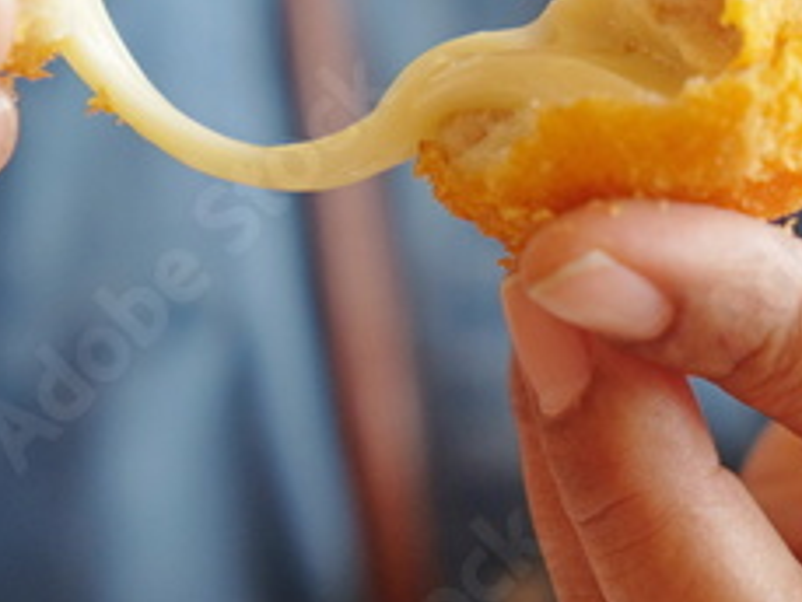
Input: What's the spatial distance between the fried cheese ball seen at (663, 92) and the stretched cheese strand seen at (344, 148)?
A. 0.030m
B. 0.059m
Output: A
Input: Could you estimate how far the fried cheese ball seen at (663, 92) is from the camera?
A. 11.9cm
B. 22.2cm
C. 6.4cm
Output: B
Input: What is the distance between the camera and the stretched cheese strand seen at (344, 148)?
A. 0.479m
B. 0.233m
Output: B
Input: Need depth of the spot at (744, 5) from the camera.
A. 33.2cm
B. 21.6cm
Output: B
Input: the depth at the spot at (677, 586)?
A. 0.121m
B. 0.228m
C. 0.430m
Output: B
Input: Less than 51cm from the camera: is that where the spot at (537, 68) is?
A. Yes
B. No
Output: A
